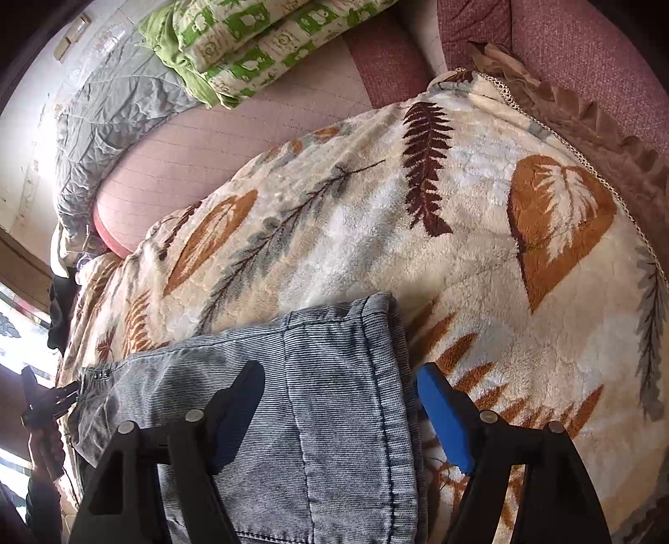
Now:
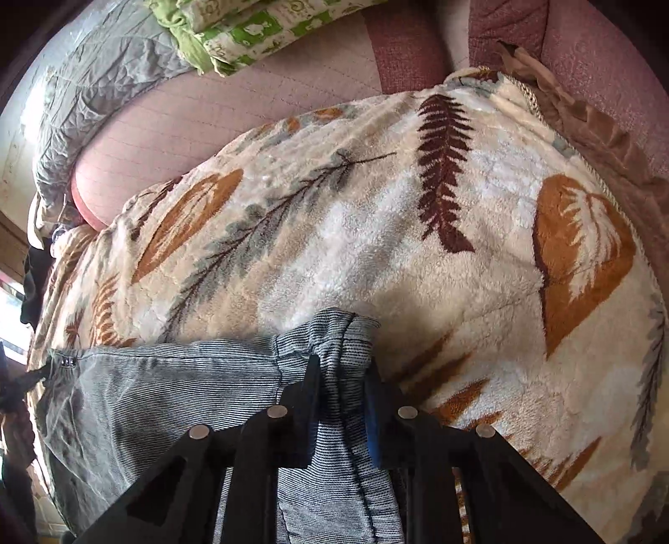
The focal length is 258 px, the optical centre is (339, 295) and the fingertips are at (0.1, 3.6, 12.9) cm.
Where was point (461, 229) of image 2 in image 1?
[442, 216]
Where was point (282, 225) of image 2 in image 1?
[295, 231]
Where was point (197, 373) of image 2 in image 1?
[224, 356]
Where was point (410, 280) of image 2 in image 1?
[401, 262]
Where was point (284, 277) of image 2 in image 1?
[299, 271]
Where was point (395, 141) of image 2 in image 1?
[384, 150]
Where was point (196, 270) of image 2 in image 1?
[223, 276]
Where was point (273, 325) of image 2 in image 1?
[291, 309]
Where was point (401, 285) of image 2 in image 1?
[394, 266]
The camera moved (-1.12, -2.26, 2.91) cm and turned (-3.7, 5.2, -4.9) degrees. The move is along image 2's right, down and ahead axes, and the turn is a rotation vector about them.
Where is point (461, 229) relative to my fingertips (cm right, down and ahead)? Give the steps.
Match in image 1: (442, 216)
Lens distortion: large, but it has little effect on this depth
Without the rotation = (442, 216) rotated by (3.7, -5.2, 4.9) degrees = (424, 208)
Disparity in x = 424 - 461 = -37 px
Pixels from centre = 424 - 339 = 85 px
Depth = (focal length * move right - pixels from centre * move ahead) / disparity = (258 * (-1.12) - 85 * 2.91) / (-37) = (-288.96 - 247.35) / (-37) = -536.31 / (-37) = 14.5 cm
Right of the camera: about 7.7 cm
Down from the camera: about -4.1 cm
From the fingertips = (right, down, depth) - fingertips = (7.7, -4.1, 14.5) - (0.1, 3.6, 12.9) = (7.6, -7.7, 1.6) cm
Between the fingers? no
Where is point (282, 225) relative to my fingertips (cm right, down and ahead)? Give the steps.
Match in image 1: (295, 231)
Lens distortion: small
Without the rotation = (295, 231) rotated by (3.7, -5.2, 4.9) degrees = (276, 207)
Disparity in y = 207 - 225 = -18 px
Pixels from centre = 207 - 295 = -88 px
Depth = (focal length * move down - pixels from centre * move ahead) / disparity = (258 * (-2.26) - (-88) * 2.91) / (-18) = (-583.08 - (-256.08)) / (-18) = -327 / (-18) = 18.2 cm
Right of the camera: about -4.1 cm
Down from the camera: about -5.1 cm
From the fingertips = (right, down, depth) - fingertips = (-4.1, -5.1, 18.2) - (0.1, 3.6, 12.9) = (-4.2, -8.7, 5.3) cm
Between the fingers? no
